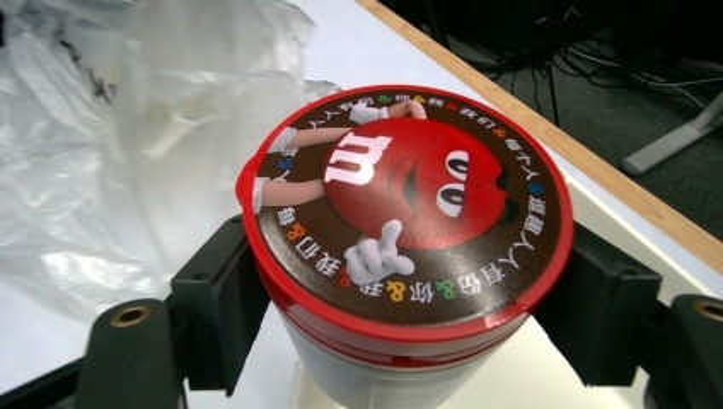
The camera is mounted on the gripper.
Q1. What depth would a depth sensor at the camera report for the spot at pixel (x=374, y=55)? I need it in millimeters.
A1. 455

Q2. What is the Euclidean distance between the spot at pixel (x=517, y=48) and the spot at pixel (x=355, y=254)? I need it in millimeters.
A2. 1736

Q3. camera to the spot at pixel (x=469, y=53) distance pls
I need it in millimeters.
A3. 1633

Q4. Where along the depth axis is the spot at pixel (x=389, y=65), counting from the camera? I need it in millimeters.
A4. 444

Q5. Of the spot at pixel (x=478, y=311) and the spot at pixel (x=128, y=86), which has the smaller depth?
A5. spot at pixel (x=478, y=311)

Q6. how much behind the spot at pixel (x=355, y=254) is the spot at pixel (x=517, y=48)
I need it in millimeters.
A6. 1468

Q7. how far is it the spot at pixel (x=128, y=86) to the spot at pixel (x=478, y=311)
I need it in millimeters.
A7. 293

